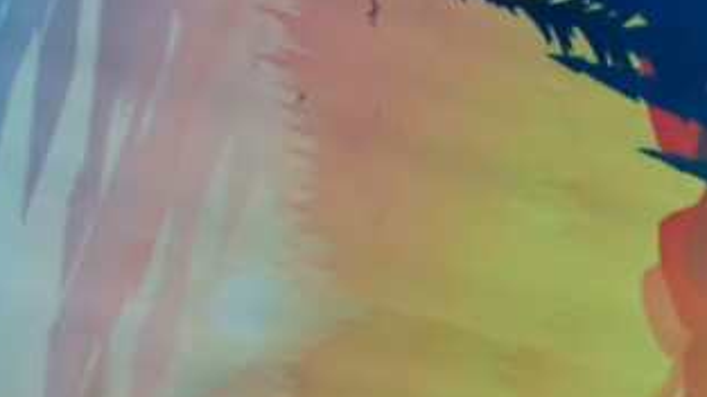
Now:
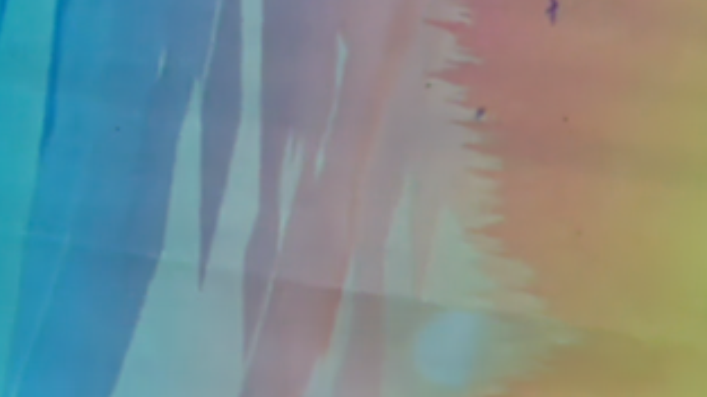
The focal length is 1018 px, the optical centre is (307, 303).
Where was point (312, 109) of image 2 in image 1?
[144, 73]
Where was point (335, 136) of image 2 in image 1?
[163, 100]
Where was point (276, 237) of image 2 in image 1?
[99, 187]
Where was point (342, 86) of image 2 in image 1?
[173, 55]
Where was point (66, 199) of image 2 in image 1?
out of view
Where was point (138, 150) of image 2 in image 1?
out of view
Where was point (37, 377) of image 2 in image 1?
out of view
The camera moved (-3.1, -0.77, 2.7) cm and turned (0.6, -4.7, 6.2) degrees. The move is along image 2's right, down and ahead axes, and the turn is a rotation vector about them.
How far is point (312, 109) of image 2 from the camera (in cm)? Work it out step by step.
Match in image 1: (144, 73)
Lens distortion: small
With the camera's turn undone = (144, 73) rotated by (-0.6, 4.7, -6.2) degrees = (206, 101)
Disparity in x = 206 − 312 = -106 px
Pixels from centre = 206 − 307 = -101 px
Depth = (focal length × move right − pixels from centre × move ahead) ÷ disparity = (1018 × (-3.1) − (-101) × 2.7) ÷ (-106) = (-3155.8 − (-272.7)) ÷ (-106) = -2883.1 ÷ (-106) = 27.2 cm
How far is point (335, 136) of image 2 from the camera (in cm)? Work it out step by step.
Match in image 1: (163, 100)
Lens distortion: small
With the camera's turn undone = (163, 100) rotated by (-0.6, 4.7, -6.2) degrees = (227, 125)
Disparity in x = 227 − 335 = -108 px
Pixels from centre = 227 − 307 = -80 px
Depth = (focal length × move right − pixels from centre × move ahead) ÷ disparity = (1018 × (-3.1) − (-80) × 2.7) ÷ (-108) = (-3155.8 − (-216)) ÷ (-108) = -2939.8 ÷ (-108) = 27.2 cm
